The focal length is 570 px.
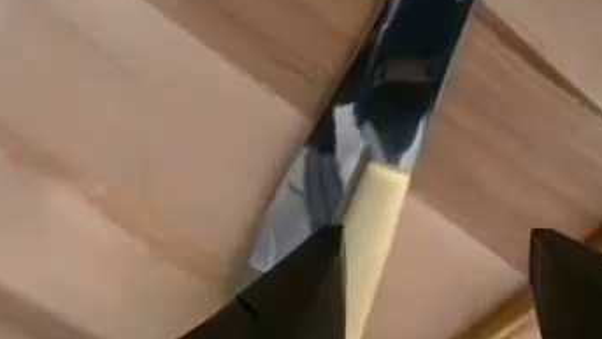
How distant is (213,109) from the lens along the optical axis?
130 mm

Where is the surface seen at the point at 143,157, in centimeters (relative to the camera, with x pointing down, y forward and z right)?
(-0.3, 13.9, -3.5)

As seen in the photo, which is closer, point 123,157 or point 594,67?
point 594,67

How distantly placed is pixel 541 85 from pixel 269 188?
0.219 feet

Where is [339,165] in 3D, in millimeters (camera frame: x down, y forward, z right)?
(-1, 131, 9)

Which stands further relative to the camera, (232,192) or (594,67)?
(232,192)

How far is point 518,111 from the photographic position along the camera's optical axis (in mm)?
119

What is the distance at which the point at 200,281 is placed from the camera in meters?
0.15

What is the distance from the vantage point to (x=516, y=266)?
138 mm

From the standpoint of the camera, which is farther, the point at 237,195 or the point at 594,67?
the point at 237,195

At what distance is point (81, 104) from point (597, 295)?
11.2 cm

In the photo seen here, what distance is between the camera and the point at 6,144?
0.14 m

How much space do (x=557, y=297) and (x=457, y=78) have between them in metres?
0.05

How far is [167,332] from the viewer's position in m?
0.16

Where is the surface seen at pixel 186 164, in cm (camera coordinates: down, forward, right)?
(-0.1, 13.8, -2.5)

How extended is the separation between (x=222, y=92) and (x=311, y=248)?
0.161ft

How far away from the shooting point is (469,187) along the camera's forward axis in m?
0.13

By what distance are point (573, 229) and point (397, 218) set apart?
43 mm

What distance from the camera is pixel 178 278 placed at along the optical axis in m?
0.15

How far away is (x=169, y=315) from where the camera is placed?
0.16m

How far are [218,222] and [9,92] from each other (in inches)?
2.10
